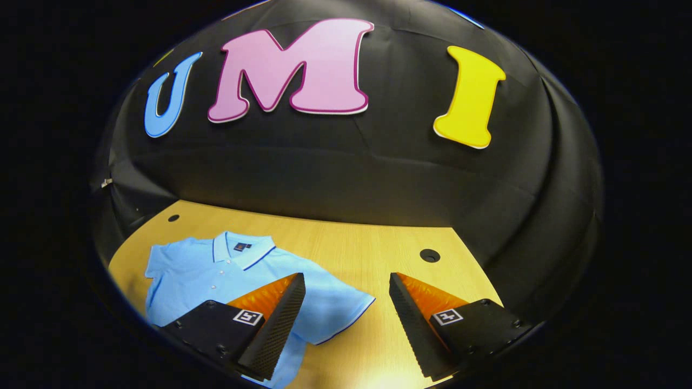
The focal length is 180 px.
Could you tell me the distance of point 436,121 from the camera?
0.29m

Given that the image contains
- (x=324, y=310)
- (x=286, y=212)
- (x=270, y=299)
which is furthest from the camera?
(x=286, y=212)

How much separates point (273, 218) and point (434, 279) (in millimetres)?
473

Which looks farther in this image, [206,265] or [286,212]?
[286,212]

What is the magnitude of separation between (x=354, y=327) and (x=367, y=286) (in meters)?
0.10

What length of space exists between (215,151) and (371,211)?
1.532 feet

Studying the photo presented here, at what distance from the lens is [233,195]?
46.0 cm

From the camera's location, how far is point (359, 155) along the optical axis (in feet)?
1.17

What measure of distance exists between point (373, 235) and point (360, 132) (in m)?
0.30

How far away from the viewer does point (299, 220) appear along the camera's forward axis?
1.642 ft

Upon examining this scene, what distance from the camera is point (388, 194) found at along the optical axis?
0.42m

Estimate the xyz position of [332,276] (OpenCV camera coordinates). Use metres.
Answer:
(-0.028, 0.173, 0.311)

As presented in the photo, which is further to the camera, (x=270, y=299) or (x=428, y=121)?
(x=428, y=121)

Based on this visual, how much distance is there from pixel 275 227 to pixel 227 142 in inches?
11.55

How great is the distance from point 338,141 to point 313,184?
0.14 m

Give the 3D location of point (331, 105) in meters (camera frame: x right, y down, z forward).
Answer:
(-0.029, -0.204, 0.287)

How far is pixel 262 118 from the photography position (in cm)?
30.1

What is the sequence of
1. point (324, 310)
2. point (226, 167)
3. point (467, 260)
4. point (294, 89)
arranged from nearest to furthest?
1. point (324, 310)
2. point (294, 89)
3. point (467, 260)
4. point (226, 167)

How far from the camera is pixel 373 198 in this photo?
431mm

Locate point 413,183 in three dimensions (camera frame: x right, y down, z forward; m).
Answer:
(0.160, -0.042, 0.391)

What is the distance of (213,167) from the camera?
38.5 centimetres

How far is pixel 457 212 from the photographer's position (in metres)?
0.44
